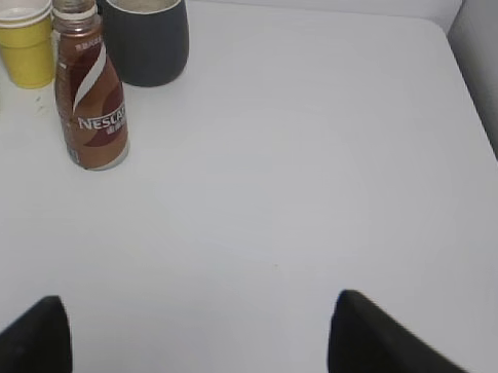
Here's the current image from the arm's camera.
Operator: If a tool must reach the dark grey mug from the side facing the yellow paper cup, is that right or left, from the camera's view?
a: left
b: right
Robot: a
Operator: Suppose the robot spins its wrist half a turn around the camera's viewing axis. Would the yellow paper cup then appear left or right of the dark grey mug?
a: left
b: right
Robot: b
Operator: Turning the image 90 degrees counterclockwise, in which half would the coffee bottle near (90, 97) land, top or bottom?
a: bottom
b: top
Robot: a
